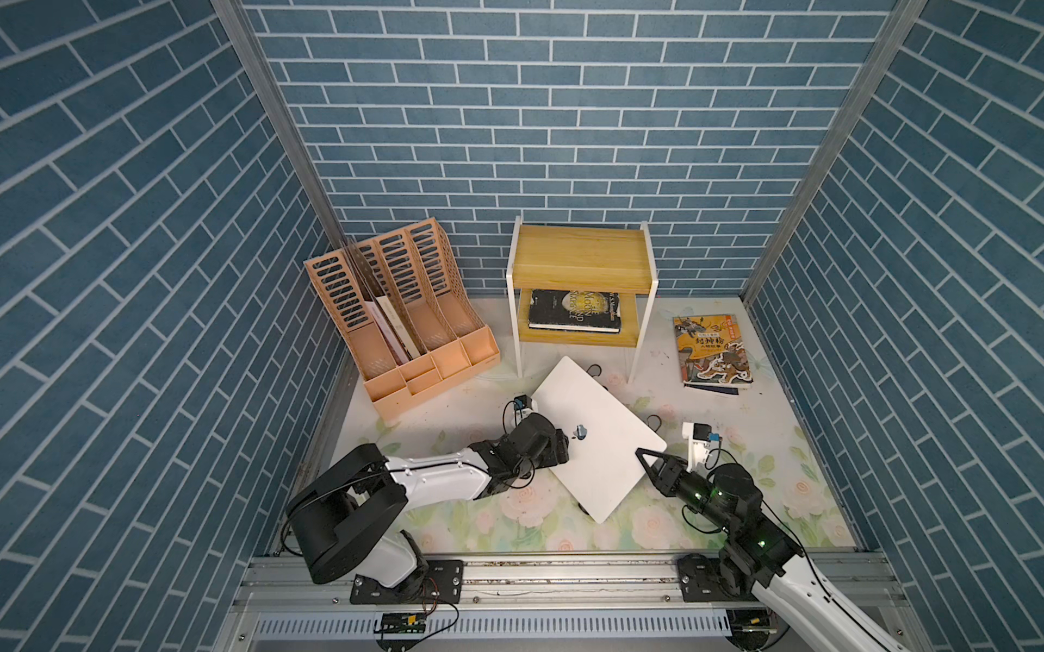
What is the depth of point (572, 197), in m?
1.007
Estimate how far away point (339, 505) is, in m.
0.464
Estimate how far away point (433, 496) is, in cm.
52.7
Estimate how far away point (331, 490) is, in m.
0.438
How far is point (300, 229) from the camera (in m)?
0.937
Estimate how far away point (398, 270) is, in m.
1.079
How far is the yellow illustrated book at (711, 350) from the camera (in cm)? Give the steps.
Edges: (678, 353), (744, 346)
True size ≈ 17.2 cm
Size in pixels = √((744 - 678)² + (353 - 346)²) = 66 px
Focal length ≈ 400 px
Depth = focal length · true size / size in pixels = 400 · 17.2 / 66 = 104.2 cm
